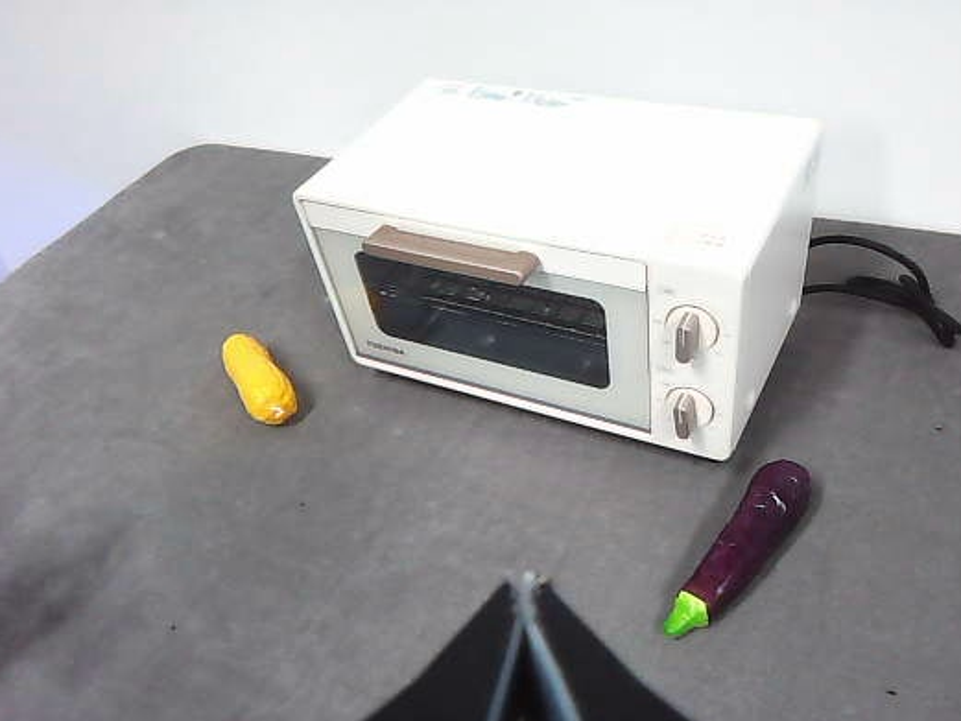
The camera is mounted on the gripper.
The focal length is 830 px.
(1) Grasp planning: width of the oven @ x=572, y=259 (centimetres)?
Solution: approximately 26 cm
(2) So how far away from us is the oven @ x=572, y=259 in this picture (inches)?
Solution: approximately 22 in
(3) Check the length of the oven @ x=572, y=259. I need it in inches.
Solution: approximately 16 in
